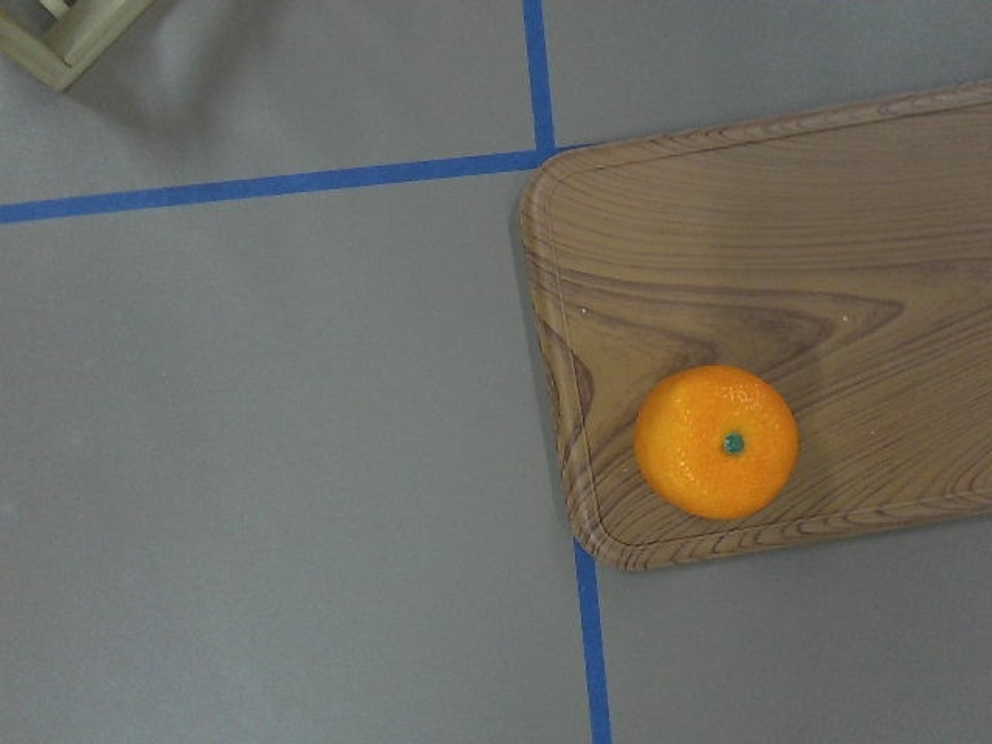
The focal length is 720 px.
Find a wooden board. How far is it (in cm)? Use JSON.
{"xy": [808, 251], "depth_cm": 36.6}
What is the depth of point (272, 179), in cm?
38.3
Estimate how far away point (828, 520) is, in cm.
36.4
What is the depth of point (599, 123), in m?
0.379
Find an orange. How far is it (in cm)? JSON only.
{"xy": [715, 433], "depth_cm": 31.7}
